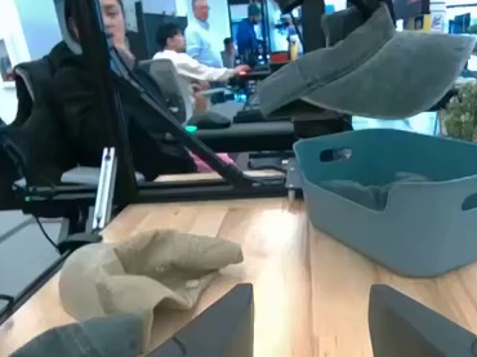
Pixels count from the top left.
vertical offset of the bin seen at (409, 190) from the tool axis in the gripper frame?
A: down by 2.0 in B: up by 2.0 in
A
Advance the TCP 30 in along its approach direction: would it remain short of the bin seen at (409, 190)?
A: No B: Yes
A
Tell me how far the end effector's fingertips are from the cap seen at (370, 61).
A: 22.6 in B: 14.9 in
B
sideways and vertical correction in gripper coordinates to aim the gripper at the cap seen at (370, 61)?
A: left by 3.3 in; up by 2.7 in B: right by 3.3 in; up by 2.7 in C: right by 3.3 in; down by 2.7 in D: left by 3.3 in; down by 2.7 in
B
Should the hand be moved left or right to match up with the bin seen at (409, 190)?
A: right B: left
A
